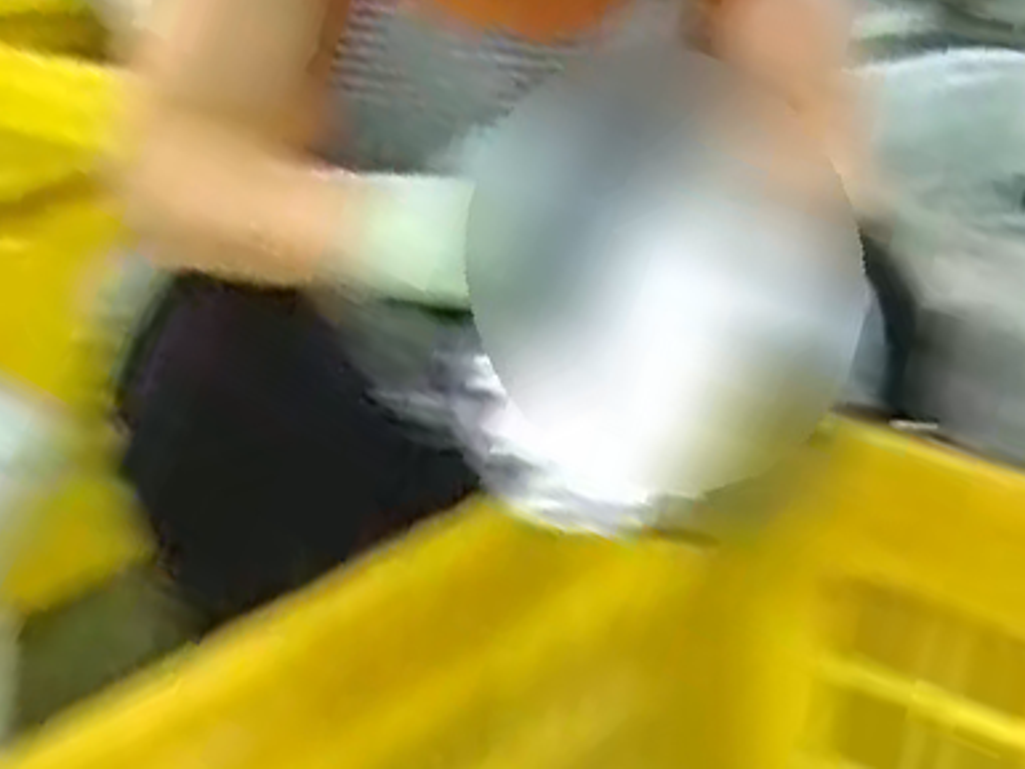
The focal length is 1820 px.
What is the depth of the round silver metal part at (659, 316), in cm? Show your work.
Edge pixels: (659, 42), (659, 527)
Actual size ≈ 22.0 cm
Size in pixels = 527 - 42 = 485 px
Distance from the camera = focal length * actual size / size in pixels = 1820 * 22.0 / 485 = 82.6 cm
